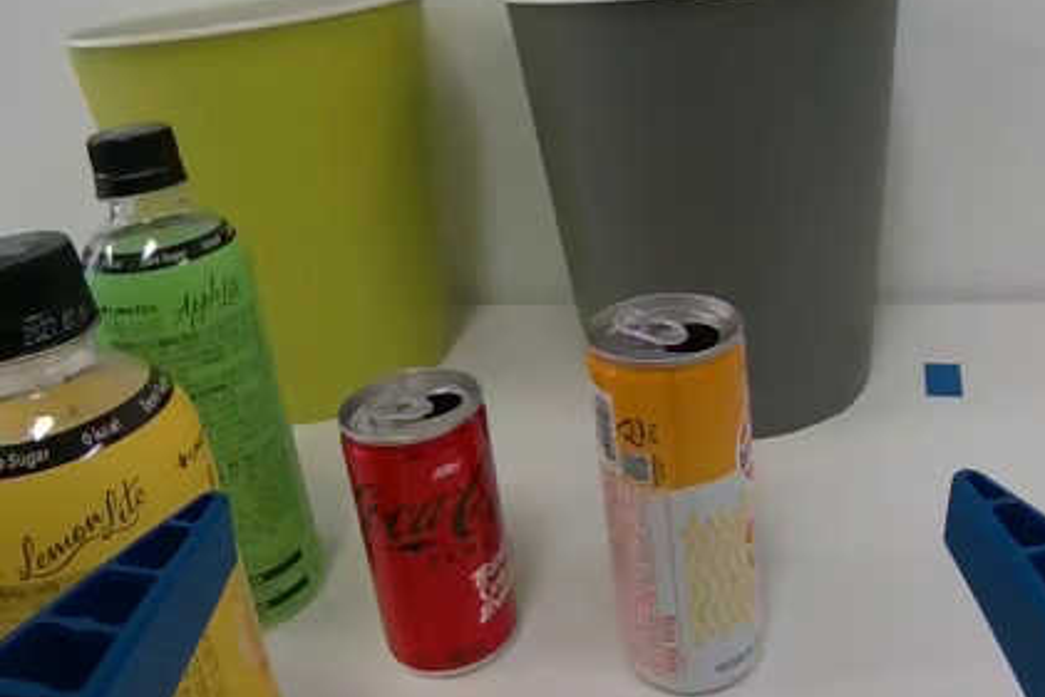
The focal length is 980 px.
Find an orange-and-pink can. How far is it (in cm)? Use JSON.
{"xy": [678, 492], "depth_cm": 31.2}
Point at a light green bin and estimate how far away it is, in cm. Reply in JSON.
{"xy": [279, 164], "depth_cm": 50.3}
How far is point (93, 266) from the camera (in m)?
0.353
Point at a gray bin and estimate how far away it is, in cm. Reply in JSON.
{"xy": [721, 172], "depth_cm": 44.1}
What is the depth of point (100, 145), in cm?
34.7
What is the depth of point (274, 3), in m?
0.642
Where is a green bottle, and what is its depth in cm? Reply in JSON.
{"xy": [204, 373], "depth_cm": 36.1}
